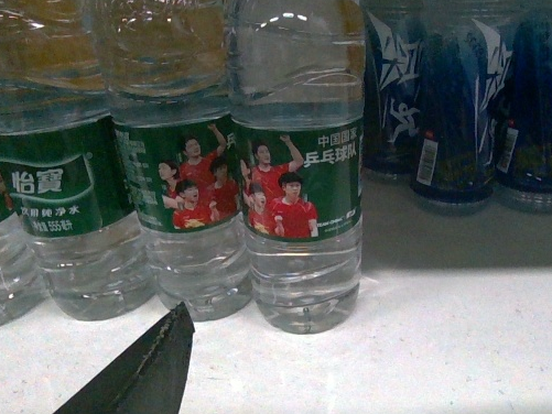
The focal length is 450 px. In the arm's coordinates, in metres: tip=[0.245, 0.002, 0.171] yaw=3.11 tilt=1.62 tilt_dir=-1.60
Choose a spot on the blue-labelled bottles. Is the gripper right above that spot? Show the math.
Blue-labelled bottles: at (487, 106)
Going straight down, the gripper lands: below the picture
Gap right in the picture: about 0.106 m
Gap up in the picture: about 0.246 m
Picture right, in the arm's axes = (cos(yaw), sin(yaw)) = (cos(3.11), sin(3.11)) = (-1.000, 0.032)
Picture up, in the arm's axes = (-sin(yaw), cos(yaw)) = (-0.032, -1.000)
Move = gap right * picture right + gap up * picture up = 0.106 * (-1.000, 0.032) + 0.246 * (-0.032, -1.000) = (-0.114, -0.243) m
Target = tip + move = (0.245, 0.002) + (-0.114, -0.243) = (0.131, -0.241) m
Distance to move = sqrt((-0.114)^2 + (-0.243)^2) = 0.268 m
Lined up (within 0.02 m)? 0.268 >= 0.02, so no
